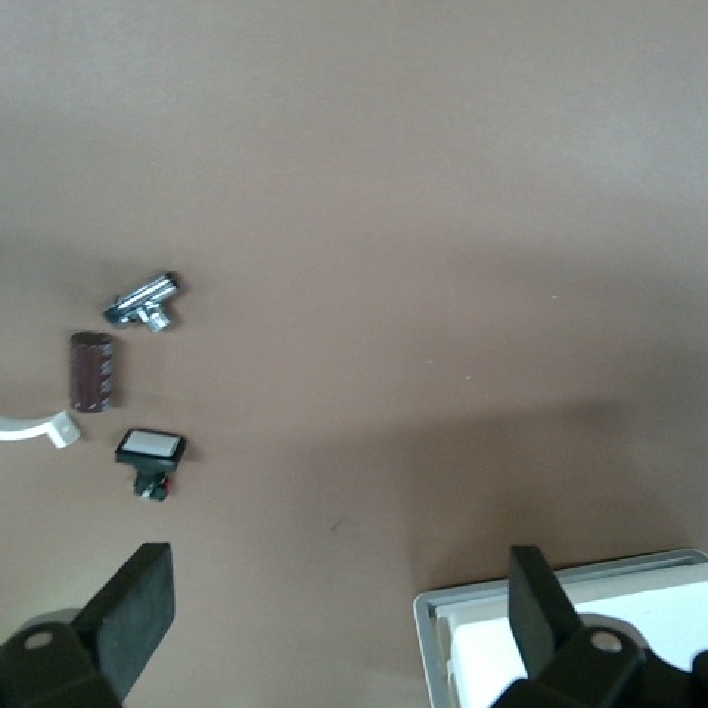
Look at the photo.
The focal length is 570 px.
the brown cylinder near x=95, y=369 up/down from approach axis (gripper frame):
Up 1.2 inches.
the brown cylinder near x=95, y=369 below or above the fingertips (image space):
Above.
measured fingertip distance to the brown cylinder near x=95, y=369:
14.0 inches.
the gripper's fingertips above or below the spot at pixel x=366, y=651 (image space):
Above.
